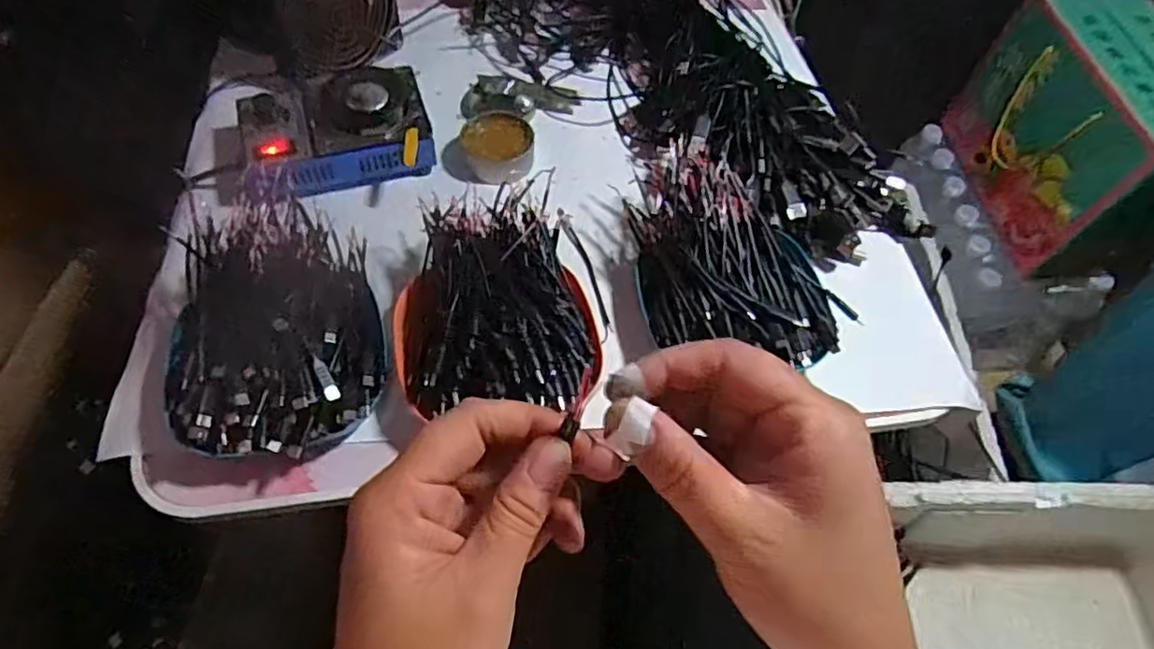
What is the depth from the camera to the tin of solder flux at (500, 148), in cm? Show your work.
Opposite edges: (458, 143), (534, 143)
True size across the line of sight ≈ 6.8 cm
Size in the image = 534 - 458 = 76 px
Focal length ≈ 640 px
Depth = focal length * true size / size in the image = 640 * 6.8 / 76 = 57.3 cm
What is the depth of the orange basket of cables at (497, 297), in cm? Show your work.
Opposite edges: (547, 176), (547, 407)
True size across the line of sight ≈ 16.5 cm
Size in the image = 407 - 176 = 231 px
Depth = focal length * true size / size in the image = 640 * 16.5 / 231 = 45.7 cm
